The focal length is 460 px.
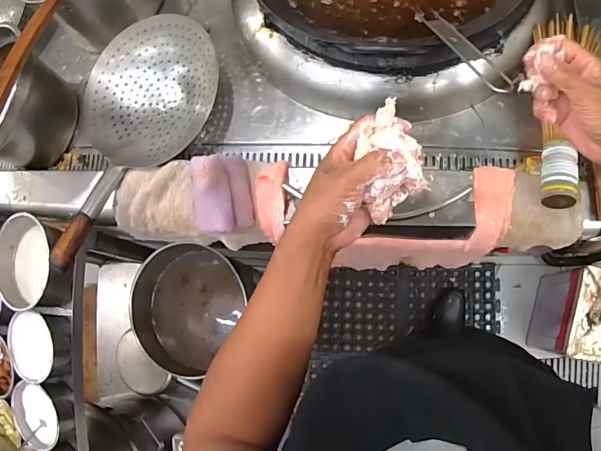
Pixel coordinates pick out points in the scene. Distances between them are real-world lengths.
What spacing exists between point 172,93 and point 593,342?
1032 mm

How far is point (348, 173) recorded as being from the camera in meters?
0.41

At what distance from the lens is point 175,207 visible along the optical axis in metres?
0.66

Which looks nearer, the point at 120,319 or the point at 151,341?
the point at 151,341

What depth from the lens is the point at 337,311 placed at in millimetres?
1325

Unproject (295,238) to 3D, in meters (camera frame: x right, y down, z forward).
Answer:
(-0.005, 0.012, 0.430)

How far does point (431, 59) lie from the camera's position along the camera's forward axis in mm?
558

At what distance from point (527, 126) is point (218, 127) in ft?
1.60

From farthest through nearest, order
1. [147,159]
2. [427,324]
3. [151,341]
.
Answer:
[427,324] → [151,341] → [147,159]

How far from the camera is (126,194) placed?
0.67 m

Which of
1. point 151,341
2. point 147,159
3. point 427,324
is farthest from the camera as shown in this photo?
point 427,324

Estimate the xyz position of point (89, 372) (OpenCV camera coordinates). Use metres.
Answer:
(-0.753, 0.499, 1.402)

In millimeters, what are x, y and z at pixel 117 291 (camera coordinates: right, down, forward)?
(-556, 198, 1283)

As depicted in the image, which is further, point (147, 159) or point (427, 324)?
point (427, 324)

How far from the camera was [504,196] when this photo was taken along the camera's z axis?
556 mm

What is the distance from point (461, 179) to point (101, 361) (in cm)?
116.1

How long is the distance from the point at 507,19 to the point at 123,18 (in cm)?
68.3

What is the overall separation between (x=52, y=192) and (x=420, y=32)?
2.059 ft

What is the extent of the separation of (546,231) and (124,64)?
0.73 metres

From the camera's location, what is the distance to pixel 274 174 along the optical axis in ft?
1.96

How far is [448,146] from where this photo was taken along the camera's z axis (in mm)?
652

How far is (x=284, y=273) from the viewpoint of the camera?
16.84 inches
